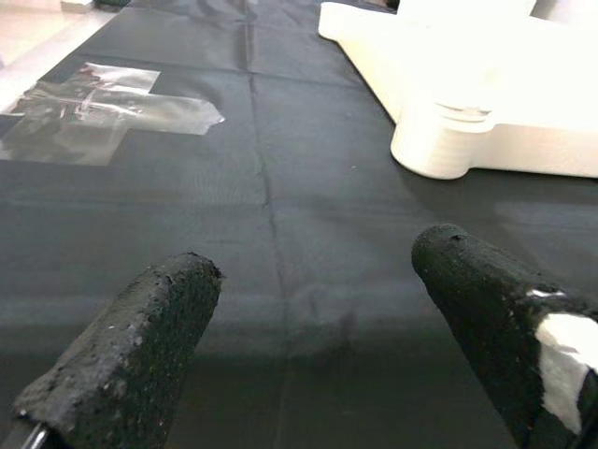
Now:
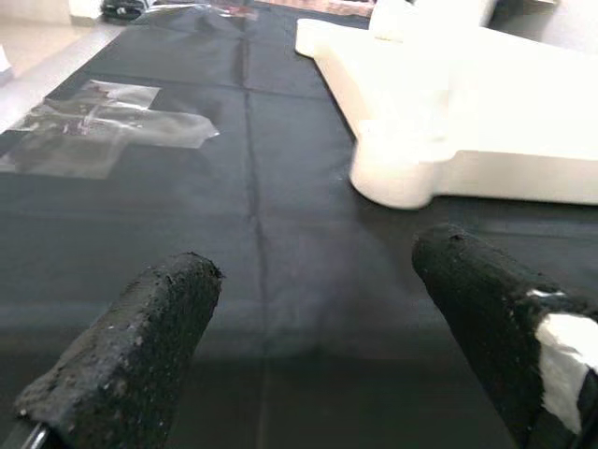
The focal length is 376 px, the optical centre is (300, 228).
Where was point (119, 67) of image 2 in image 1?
[116, 50]
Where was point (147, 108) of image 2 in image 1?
[147, 93]
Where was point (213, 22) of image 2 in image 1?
[212, 4]
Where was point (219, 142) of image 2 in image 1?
[225, 128]
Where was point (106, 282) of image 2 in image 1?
[112, 278]
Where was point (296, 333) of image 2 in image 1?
[319, 330]
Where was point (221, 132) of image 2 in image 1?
[227, 117]
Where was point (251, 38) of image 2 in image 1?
[253, 21]
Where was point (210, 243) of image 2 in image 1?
[222, 234]
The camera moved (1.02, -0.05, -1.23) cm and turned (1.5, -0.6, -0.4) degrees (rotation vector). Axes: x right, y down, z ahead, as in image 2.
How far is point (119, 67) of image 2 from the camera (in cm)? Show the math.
Same point in image 1: (116, 50)
Lens distortion: small
Without the rotation = (116, 50) rotated by (-1.5, 0.6, 0.4) degrees = (124, 62)
Shift in x = 124 - 119 = 5 px, too small to triangulate
Depth by eye ~ 34.9 cm
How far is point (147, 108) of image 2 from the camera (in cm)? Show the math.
Same point in image 1: (147, 93)
Lens distortion: small
Without the rotation = (147, 93) rotated by (-1.5, 0.6, 0.4) degrees = (154, 104)
Shift in x = 154 - 147 = 7 px, too small to triangulate
Depth by eye ~ 29.1 cm
